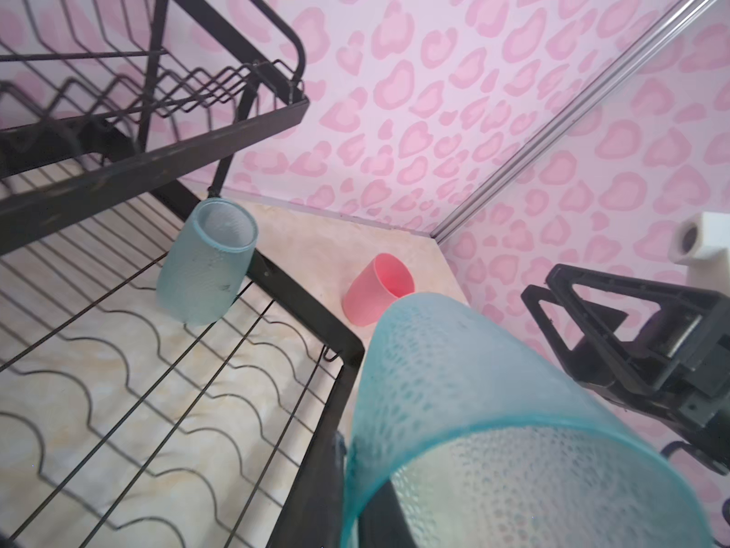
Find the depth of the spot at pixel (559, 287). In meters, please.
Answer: 0.215 meters or so.
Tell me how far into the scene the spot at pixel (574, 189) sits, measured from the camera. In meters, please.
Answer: About 0.686 meters from the camera.
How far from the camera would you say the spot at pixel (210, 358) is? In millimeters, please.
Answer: Estimated at 314 millimeters.
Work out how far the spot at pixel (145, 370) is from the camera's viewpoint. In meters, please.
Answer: It's about 0.273 meters away.
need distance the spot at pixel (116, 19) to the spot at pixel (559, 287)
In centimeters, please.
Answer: Approximately 47.2 centimeters.
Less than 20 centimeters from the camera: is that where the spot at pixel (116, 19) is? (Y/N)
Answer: N
